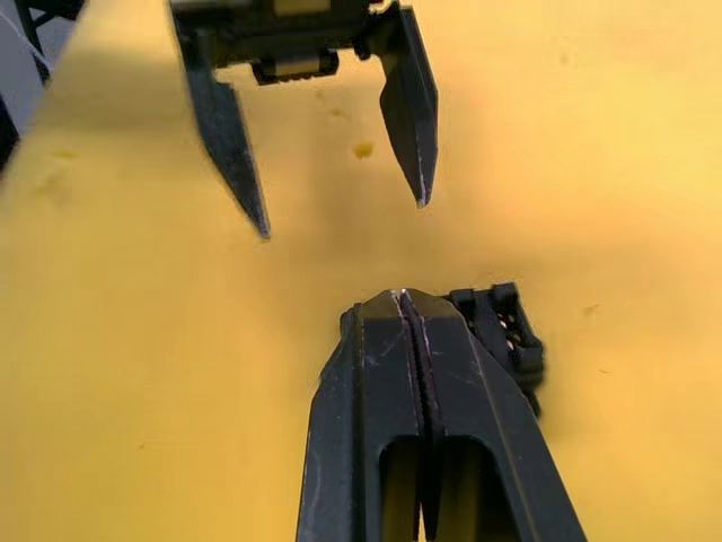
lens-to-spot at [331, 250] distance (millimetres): 193
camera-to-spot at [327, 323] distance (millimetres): 173
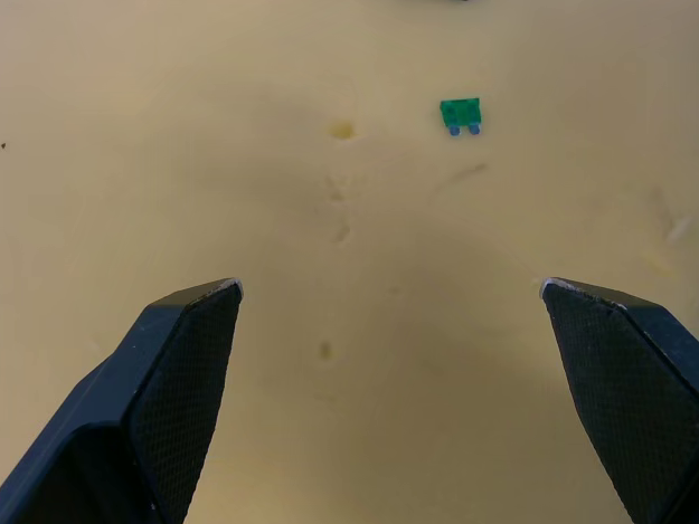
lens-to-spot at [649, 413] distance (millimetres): 67
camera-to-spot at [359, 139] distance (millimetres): 215
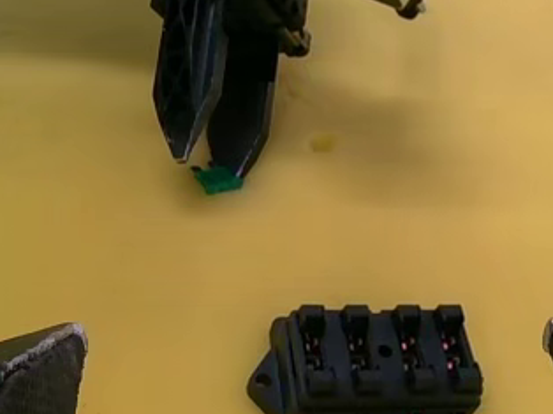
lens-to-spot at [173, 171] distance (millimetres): 296
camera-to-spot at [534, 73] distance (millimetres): 394
